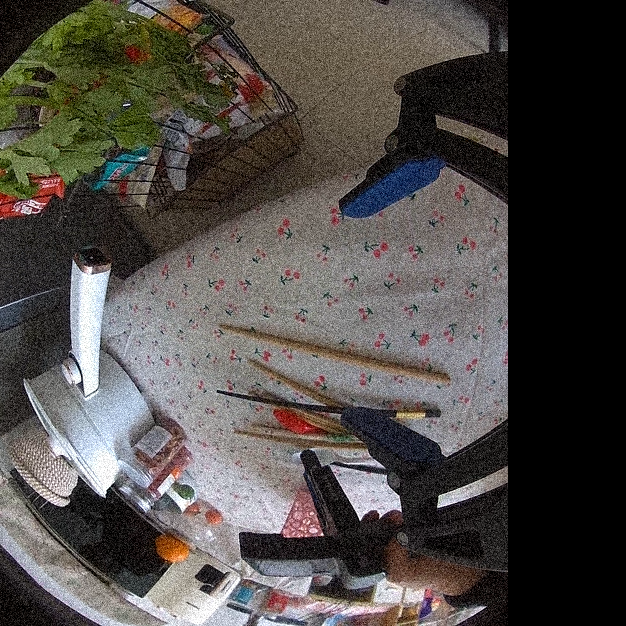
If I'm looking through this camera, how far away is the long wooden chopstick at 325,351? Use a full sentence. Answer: The camera sees the long wooden chopstick at 325,351 at a depth of 21.5cm.
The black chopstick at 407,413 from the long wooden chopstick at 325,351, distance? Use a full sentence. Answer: The estimated distance from the long wooden chopstick at 325,351 to the black chopstick at 407,413 is 10.9cm.
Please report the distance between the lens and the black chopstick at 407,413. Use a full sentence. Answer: Along the camera's viewing axis, the black chopstick at 407,413 is 19.9cm out.
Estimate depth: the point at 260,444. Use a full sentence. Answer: Seen from the camera, the point at 260,444 lies at a depth of 29.2cm.
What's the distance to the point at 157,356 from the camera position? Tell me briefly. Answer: The point at 157,356 appears at a camera distance of 30.7cm.
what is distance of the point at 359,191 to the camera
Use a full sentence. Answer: The photo places the point at 359,191 at a depth of 8.7cm.
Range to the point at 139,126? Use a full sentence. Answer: In this image, the depth of the point at 139,126 is roughly 8.8cm.
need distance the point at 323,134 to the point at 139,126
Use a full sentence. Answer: The real-world distance between the point at 323,134 and the point at 139,126 is approximately 47.3cm.
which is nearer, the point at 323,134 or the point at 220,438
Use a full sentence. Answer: From the camera's viewpoint, the closer of the point at 323,134 and the point at 220,438 is the point at 220,438.
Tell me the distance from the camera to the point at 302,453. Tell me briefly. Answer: The point at 302,453 lies at roughly 25.8cm from the camera.
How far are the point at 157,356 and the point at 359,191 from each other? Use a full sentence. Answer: The direct distance between the point at 157,356 and the point at 359,191 works out to 31.9cm.
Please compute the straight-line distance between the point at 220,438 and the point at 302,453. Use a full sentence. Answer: The point at 220,438 and the point at 302,453 sit about 12.8cm from each other.
